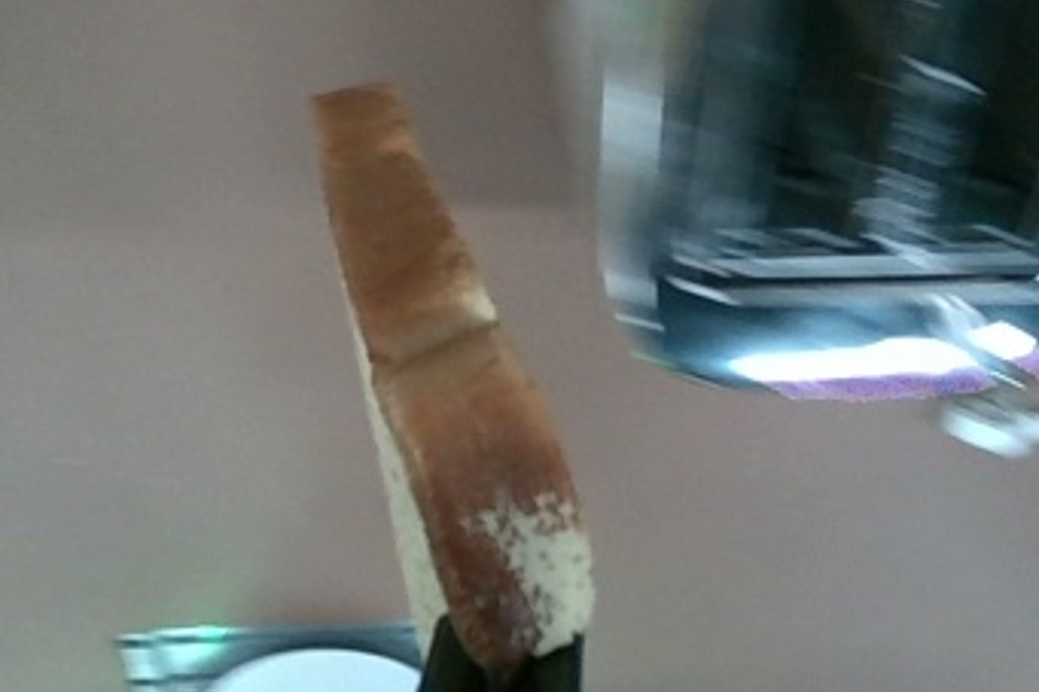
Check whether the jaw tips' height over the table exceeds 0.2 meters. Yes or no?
yes

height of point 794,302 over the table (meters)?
about 0.178 meters

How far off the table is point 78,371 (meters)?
about 0.000 meters

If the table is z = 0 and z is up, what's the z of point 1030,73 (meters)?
about 0.147 meters

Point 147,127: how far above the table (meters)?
about 0.000 meters

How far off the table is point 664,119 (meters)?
about 0.175 meters

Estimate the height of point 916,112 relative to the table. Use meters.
about 0.178 meters

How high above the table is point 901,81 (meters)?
about 0.173 meters

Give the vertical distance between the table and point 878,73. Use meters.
about 0.163 meters

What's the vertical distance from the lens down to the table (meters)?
about 0.425 meters

